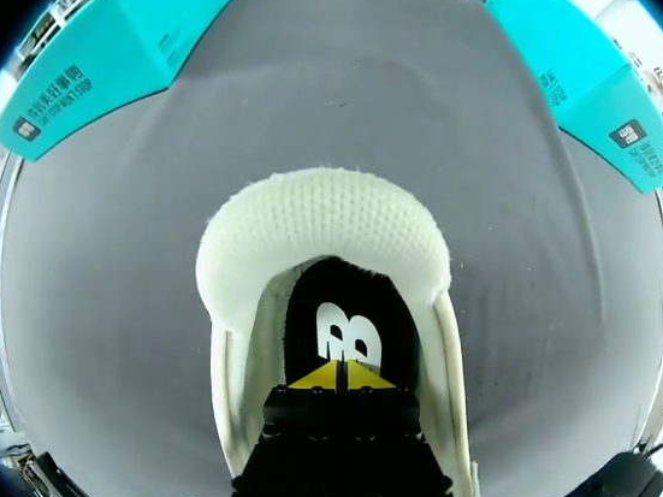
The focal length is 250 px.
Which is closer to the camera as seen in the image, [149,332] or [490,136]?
[149,332]

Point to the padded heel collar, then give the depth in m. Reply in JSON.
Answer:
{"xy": [318, 232], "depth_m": 0.055}

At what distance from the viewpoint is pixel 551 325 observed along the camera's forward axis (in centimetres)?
14.1

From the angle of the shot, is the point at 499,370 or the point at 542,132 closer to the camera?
the point at 499,370

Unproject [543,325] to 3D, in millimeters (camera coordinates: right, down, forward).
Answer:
(167, 57, 141)

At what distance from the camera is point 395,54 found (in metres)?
0.174

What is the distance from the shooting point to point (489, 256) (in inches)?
5.81

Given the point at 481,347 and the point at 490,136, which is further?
the point at 490,136

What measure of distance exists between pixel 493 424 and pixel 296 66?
0.324 m

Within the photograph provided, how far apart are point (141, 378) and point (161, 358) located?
32mm

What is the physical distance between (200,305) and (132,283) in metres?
0.063

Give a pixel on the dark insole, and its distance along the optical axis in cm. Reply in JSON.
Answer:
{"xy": [343, 321], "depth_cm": 11.5}

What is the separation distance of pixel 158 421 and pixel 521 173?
1.147ft

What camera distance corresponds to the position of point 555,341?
0.138m

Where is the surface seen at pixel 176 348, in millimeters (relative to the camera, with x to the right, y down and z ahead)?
(-103, 63, 134)

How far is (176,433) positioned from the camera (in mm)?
122

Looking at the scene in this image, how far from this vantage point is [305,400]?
2.76 inches

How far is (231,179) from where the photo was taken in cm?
15.2

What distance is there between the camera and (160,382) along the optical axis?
12.9 cm
